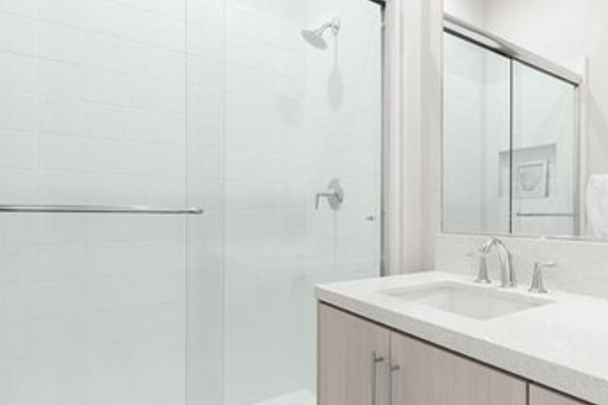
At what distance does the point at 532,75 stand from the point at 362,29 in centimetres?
85

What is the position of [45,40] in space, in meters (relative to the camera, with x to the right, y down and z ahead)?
(-0.89, -0.58, 1.82)

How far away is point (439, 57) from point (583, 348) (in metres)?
1.21

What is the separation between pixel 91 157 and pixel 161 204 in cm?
30

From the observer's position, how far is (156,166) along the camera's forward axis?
193 cm

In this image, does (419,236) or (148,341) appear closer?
(419,236)

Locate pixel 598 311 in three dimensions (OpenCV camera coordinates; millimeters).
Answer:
(621, 230, 775)

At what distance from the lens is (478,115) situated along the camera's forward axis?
1.37 meters

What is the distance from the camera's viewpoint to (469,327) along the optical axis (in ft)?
2.32

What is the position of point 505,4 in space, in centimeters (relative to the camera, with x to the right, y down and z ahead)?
(63, -61, 122)

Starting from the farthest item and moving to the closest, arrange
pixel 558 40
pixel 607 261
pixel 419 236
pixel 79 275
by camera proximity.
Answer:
pixel 79 275 → pixel 419 236 → pixel 558 40 → pixel 607 261

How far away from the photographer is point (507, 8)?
3.97 ft

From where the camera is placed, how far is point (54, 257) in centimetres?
184

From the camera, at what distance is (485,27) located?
129 centimetres

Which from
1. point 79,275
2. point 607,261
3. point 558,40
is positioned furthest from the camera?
point 79,275

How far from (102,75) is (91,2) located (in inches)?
10.7

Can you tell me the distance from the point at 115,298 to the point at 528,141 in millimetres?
1676

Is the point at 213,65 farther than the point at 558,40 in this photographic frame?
Yes

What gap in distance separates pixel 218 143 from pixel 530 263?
126cm

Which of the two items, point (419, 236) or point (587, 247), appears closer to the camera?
point (587, 247)

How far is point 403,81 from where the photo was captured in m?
1.62

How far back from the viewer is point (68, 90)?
1859mm

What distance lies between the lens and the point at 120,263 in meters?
1.92
